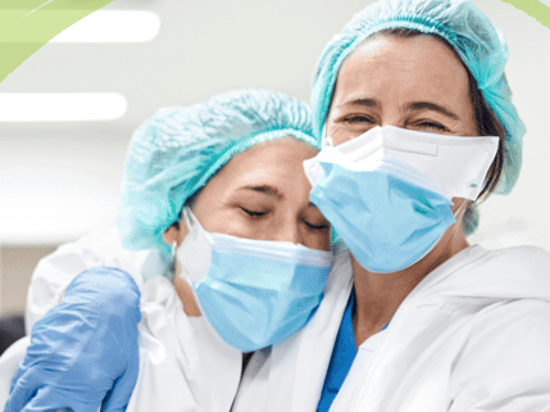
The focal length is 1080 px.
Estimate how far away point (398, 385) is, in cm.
91.4
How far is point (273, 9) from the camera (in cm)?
136.6
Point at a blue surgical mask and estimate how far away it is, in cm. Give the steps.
Position in the image: (396, 190)
Opposite edges: (325, 216), (499, 144)
Size in pixels = sqrt((499 - 325)^2 + (216 - 144)^2) = 188 px
True size ≈ 16.3 cm
Depth = focal length * true size / size in pixels = 1080 * 16.3 / 188 = 93.6 cm
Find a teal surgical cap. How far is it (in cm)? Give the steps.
Position in the image: (455, 34)
Opposite edges: (350, 21), (522, 121)
Size in pixels = sqrt((522 - 350)^2 + (121 - 21)^2) = 199 px
True size ≈ 17.6 cm
Depth = focal length * true size / size in pixels = 1080 * 17.6 / 199 = 95.5 cm
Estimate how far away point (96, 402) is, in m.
0.948
